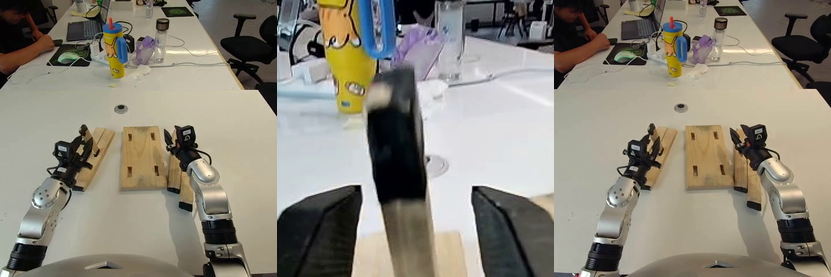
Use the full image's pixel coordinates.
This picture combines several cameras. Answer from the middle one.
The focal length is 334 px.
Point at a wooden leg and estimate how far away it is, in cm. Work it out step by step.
Pixel: (410, 247)
Opposite edges: (388, 244), (433, 239)
Size in the image = √((433 − 388)² + (244 − 239)²) = 45 px
Actual size ≈ 1.1 cm
Distance = focal length × actual size / size in the image = 334 × 1.1 / 45 = 8.2 cm
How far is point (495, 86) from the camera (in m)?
0.677
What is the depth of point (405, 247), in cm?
8.2
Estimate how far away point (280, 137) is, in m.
0.459
